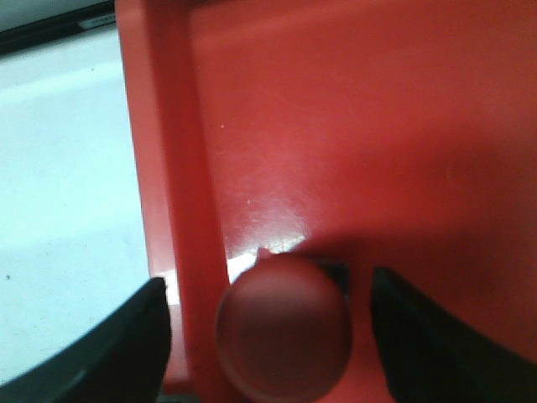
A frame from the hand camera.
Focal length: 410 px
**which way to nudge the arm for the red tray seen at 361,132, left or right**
Right.

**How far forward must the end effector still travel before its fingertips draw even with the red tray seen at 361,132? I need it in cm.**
8.9 cm.

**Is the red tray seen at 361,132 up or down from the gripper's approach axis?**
Up.

